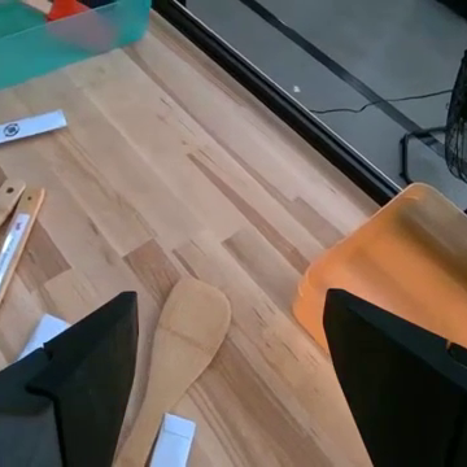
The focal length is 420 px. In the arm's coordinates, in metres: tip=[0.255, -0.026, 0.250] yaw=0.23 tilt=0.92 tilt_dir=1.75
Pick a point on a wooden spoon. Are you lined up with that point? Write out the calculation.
Wooden spoon: at (195, 319)
Going straight down, the gripper lands at: (190, 434)
Error right in the image ≈ 0.004 m
Error up in the image ≈ 0.098 m
Image right, in the arm's axes = (cos(yaw), sin(yaw)) = (cos(0.23), sin(0.23)) = (0.974, 0.228)
Image up, in the arm's axes = (-sin(yaw), cos(yaw)) = (-0.228, 0.974)
Move = error right * image right + error up * image up = 0.004 * (0.974, 0.228) + 0.098 * (-0.228, 0.974) = (-0.018, 0.096) m
Goal = tip + move = (0.255, -0.026) + (-0.018, 0.096) = (0.237, 0.070) m
Distance to move = sqrt((-0.018)^2 + 0.096^2) = 0.098 m
Lined up (within 0.02 m)? 0.098 >= 0.02, so no
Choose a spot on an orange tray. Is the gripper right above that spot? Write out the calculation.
Orange tray: at (419, 261)
Going straight down, the gripper lands at: (190, 434)
Error right in the image ≈ 0.241 m
Error up in the image ≈ 0.169 m
Image right, in the arm's axes = (cos(yaw), sin(yaw)) = (cos(0.23), sin(0.23)) = (0.974, 0.228)
Image up, in the arm's axes = (-sin(yaw), cos(yaw)) = (-0.228, 0.974)
Move = error right * image right + error up * image up = 0.241 * (0.974, 0.228) + 0.169 * (-0.228, 0.974) = (0.196, 0.220) m
Goal = tip + move = (0.255, -0.026) + (0.196, 0.220) = (0.451, 0.194) m
Distance to move = sqrt(0.196^2 + 0.220^2) = 0.295 m
Lined up (within 0.02 m)? 0.295 >= 0.02, so no
